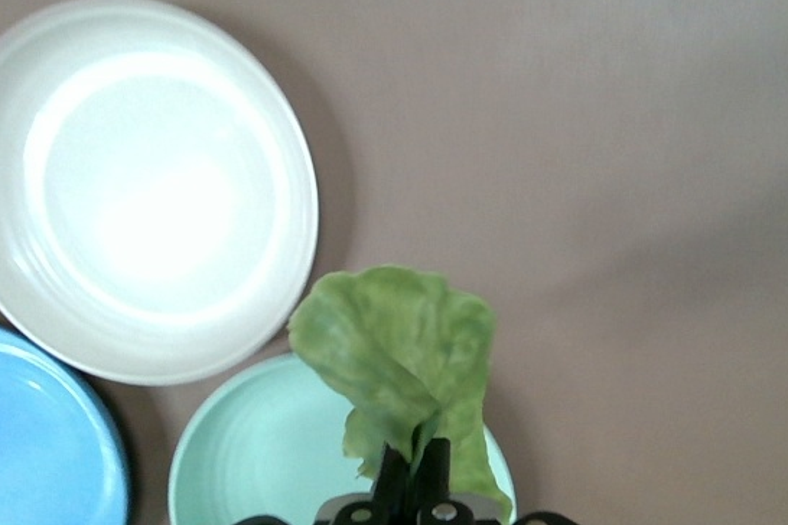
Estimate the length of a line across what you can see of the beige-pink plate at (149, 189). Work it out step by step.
Actual size ≈ 19.9 cm
Edge pixels: (153, 0), (153, 385)
Apparent size = 385 - 0 = 385 px
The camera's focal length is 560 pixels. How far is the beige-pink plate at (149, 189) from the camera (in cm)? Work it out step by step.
Distance from the camera = focal length × actual size / apparent size = 560 × 19.9 / 385 = 28.9 cm
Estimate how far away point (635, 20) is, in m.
0.279
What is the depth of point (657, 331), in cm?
30.5
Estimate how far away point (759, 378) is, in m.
0.306
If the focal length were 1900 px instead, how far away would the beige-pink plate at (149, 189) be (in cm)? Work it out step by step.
Distance from the camera = focal length × actual size / apparent size = 1900 × 19.9 / 385 = 98.2 cm
